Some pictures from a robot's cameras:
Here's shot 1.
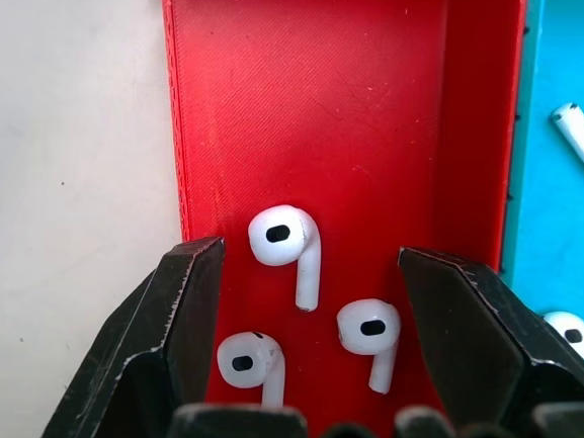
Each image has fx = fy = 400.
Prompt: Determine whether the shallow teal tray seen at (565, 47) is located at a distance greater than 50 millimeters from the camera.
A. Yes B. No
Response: A

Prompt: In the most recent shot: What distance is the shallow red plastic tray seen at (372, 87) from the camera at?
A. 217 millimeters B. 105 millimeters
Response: B

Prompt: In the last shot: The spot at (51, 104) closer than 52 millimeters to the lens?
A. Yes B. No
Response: B

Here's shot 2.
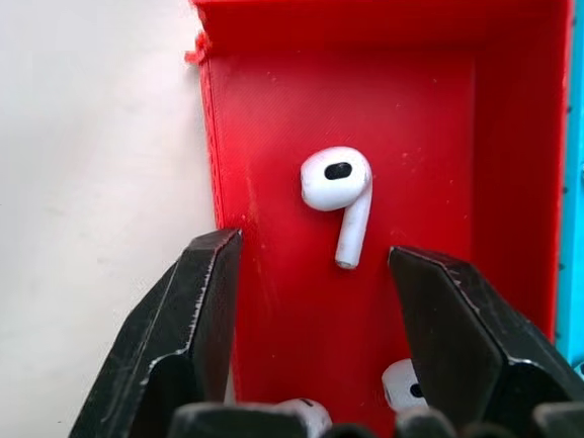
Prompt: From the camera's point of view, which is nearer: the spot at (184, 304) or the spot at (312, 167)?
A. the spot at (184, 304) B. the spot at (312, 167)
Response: A

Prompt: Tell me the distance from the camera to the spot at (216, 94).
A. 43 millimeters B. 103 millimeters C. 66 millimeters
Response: B

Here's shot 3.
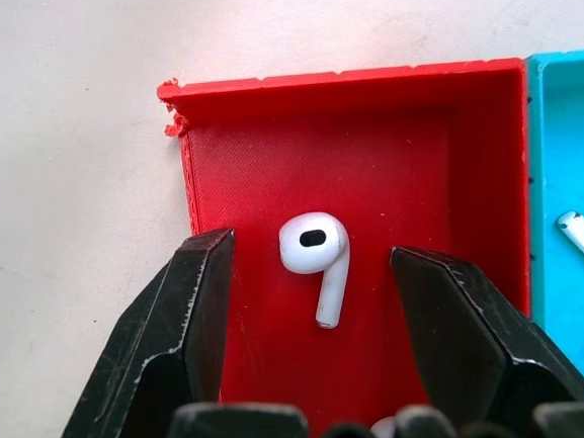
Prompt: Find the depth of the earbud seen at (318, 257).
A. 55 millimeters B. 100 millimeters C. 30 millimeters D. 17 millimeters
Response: B

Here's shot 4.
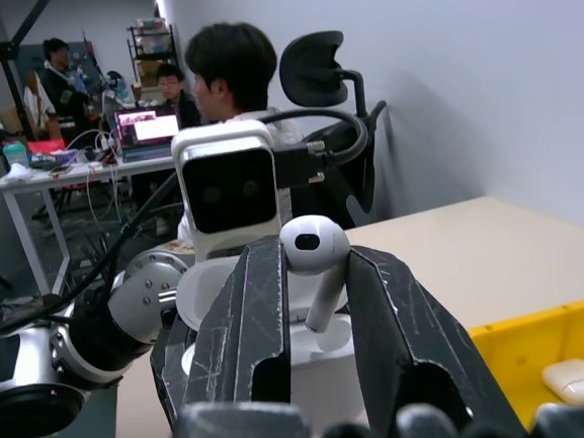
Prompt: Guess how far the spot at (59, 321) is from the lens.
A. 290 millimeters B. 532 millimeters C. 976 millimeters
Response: A

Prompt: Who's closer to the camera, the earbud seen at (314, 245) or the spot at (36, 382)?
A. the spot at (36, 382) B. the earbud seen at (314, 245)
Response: B

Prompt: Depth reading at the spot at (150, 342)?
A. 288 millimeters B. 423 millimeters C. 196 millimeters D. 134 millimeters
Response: A

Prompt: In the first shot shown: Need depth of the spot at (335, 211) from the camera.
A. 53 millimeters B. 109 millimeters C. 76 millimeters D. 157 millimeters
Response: B

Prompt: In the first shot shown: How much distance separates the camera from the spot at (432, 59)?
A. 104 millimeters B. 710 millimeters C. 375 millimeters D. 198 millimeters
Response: A

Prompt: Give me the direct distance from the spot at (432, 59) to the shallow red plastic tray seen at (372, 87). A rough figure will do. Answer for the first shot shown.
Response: 17 millimeters

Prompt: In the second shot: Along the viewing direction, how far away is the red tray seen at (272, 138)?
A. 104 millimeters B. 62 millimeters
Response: A

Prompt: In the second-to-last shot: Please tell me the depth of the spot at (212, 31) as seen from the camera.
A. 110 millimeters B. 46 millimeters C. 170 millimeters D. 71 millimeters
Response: A

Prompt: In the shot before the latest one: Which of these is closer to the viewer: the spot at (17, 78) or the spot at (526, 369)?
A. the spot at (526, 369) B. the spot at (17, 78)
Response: A

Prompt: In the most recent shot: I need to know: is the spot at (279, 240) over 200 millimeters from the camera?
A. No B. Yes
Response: A

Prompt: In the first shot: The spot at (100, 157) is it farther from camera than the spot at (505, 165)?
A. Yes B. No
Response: A

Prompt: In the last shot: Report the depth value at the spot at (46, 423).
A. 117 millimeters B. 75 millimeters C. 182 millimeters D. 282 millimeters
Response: D

